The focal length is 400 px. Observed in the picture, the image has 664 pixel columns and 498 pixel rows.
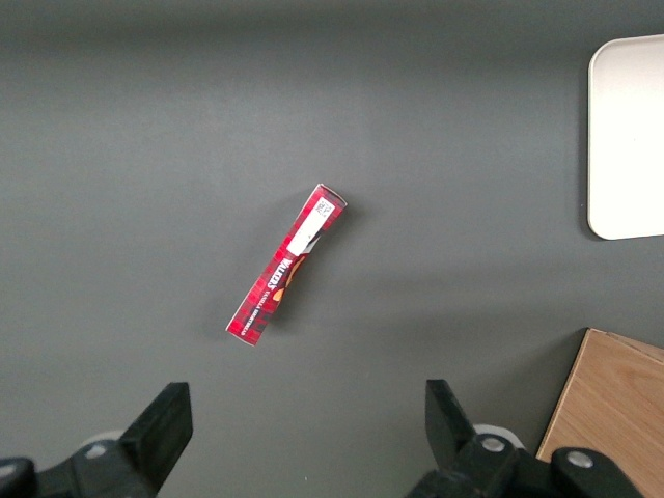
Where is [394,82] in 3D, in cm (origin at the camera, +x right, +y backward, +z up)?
(7.9, -52.9, 22.7)

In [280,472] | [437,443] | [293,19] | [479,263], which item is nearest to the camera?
[437,443]

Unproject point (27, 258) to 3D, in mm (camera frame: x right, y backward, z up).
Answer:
(-429, -558, -6)

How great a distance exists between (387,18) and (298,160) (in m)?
0.215

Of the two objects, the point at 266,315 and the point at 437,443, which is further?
the point at 266,315

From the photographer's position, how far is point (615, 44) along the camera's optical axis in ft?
1.718

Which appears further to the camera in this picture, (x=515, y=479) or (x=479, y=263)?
(x=479, y=263)

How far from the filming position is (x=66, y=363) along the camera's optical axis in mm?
583

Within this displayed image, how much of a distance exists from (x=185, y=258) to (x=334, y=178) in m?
0.236

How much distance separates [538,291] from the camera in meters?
0.577

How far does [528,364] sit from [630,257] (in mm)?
210

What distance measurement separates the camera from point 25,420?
1.955 feet

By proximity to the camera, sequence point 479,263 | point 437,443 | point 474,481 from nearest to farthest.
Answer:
point 474,481
point 437,443
point 479,263

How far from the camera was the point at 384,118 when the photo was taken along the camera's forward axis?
1.758 ft

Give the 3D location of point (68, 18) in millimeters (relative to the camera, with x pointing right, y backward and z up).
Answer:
(-340, -513, 302)

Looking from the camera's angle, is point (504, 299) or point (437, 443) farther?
point (504, 299)

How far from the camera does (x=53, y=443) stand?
23.81 inches

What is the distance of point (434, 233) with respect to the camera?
1.839 ft

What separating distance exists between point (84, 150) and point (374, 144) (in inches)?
15.35

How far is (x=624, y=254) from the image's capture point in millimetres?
571

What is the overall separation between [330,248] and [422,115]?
218 mm

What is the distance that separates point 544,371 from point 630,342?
0.119 meters

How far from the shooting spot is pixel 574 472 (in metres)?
0.088
